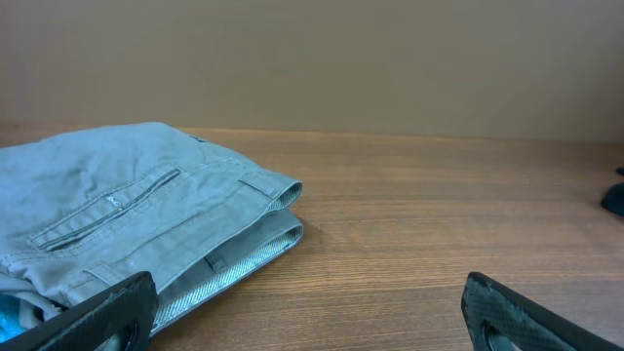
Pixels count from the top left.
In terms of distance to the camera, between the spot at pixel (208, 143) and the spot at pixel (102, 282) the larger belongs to the spot at pixel (208, 143).
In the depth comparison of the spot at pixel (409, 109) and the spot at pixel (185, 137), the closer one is the spot at pixel (185, 137).
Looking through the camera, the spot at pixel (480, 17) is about 21.5 inches away.
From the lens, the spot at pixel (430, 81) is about 23.7 inches away.
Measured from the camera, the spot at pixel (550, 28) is 22.4 inches away.
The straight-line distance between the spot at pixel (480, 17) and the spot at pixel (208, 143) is 19.9 inches.
